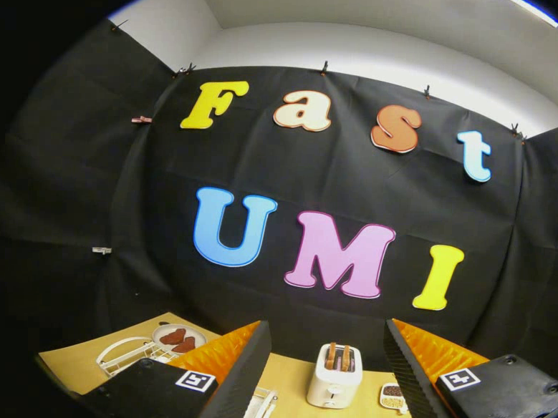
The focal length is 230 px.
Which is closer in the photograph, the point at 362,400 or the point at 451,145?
the point at 362,400

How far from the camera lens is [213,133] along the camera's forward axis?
96.9 cm

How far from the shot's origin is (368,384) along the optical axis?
1.659ft

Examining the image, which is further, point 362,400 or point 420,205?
point 420,205

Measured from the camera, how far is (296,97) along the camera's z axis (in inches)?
36.29

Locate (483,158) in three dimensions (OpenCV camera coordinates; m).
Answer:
(0.857, -0.286, 0.706)

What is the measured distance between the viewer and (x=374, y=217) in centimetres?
77.5

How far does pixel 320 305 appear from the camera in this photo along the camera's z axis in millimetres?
762

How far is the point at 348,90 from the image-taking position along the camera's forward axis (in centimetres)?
88.2

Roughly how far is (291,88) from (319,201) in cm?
61.8

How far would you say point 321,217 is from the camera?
0.810 metres

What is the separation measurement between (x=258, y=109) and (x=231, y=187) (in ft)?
1.327

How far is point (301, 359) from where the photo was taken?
74.1cm

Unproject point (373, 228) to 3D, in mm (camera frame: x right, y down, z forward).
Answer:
(327, 77, 766)

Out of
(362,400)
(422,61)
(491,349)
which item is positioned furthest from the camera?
(422,61)

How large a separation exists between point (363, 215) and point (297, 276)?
0.343m

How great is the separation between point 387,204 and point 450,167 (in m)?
0.337
